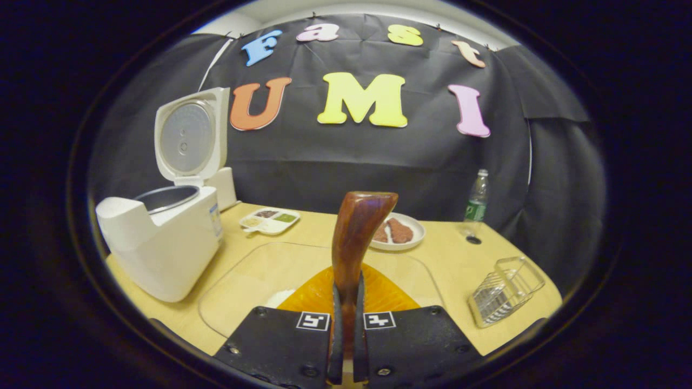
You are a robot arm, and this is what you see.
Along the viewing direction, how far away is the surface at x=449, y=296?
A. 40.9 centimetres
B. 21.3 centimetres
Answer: B
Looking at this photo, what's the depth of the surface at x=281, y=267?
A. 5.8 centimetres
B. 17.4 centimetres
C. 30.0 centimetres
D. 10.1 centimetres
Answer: C
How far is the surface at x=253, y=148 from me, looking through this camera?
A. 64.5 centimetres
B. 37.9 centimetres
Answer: A
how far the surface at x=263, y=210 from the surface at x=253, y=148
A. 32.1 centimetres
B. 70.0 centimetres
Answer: A
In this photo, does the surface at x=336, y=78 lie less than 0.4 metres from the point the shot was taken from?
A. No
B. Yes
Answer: A
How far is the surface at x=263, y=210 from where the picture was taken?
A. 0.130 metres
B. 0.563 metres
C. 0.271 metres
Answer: B
